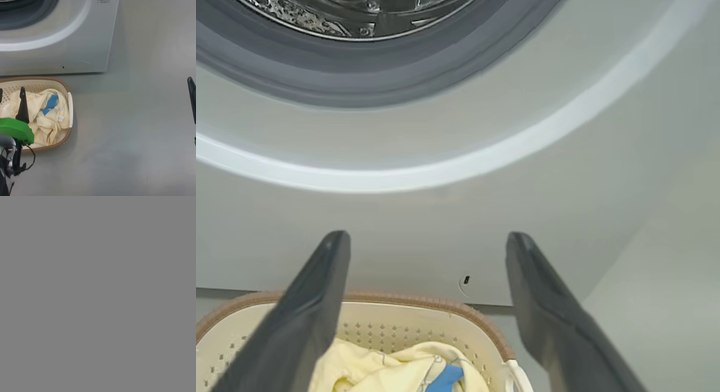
depth offset pixel (x=374, y=217) relative to pixel (x=587, y=377): 31.1 cm.
pixel (x=479, y=142) distance from lens: 33.8 cm.
camera range to pixel (x=212, y=210): 36.5 cm.
distance from camera to pixel (x=559, y=83): 29.9 cm.
pixel (x=206, y=179) distance from viewpoint: 33.4 cm.
pixel (x=421, y=51) camera range: 28.6 cm.
